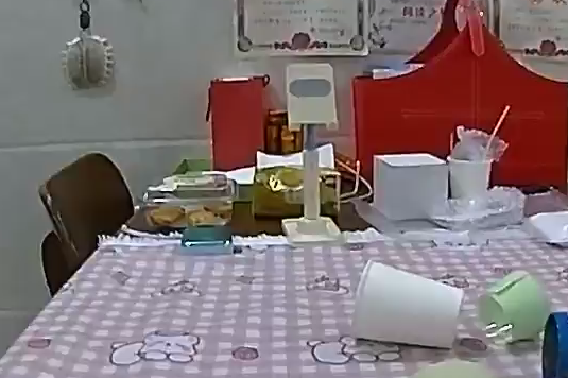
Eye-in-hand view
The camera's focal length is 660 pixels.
If some code reports x(the white cup at (407, 305)) > x(the small green cup at (513, 308)) for this photo, which way across the image, left or right, does its x-axis run?
[1] left [2] right
[1] left
If the robot pushed the white cup at (407, 305) sideways toward the small green cup at (513, 308), would it push to the right or left, as seen by the camera?
[1] right [2] left
[1] right
